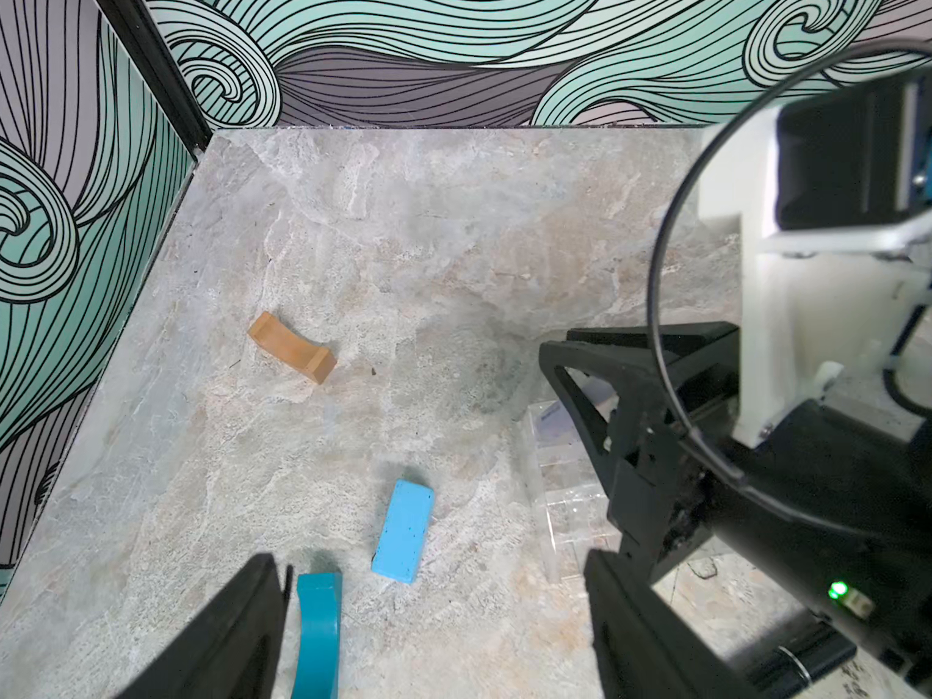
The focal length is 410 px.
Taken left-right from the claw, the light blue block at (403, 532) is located twenty millimetres left.
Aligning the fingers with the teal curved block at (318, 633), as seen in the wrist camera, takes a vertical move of one hundred ninety millimetres down.
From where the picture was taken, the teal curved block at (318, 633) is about two hundred sixty-five millimetres away.
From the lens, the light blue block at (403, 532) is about two hundred seventy-four millimetres away.
